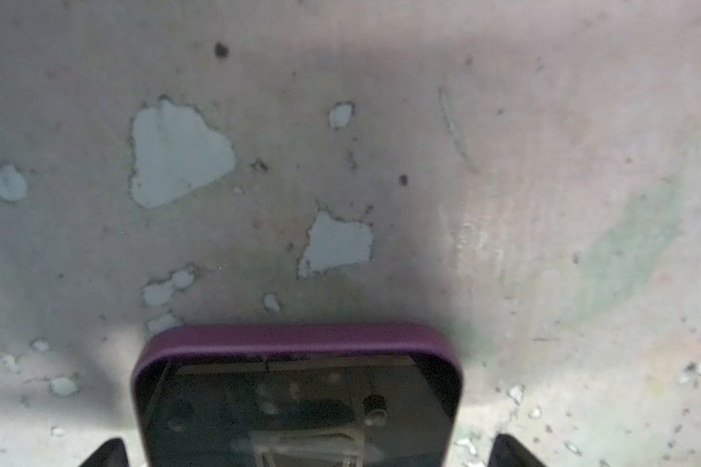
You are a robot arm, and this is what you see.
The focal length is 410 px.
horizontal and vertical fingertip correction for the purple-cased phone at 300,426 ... 0.0 cm left / 0.8 cm up
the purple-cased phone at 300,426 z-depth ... 9.2 cm
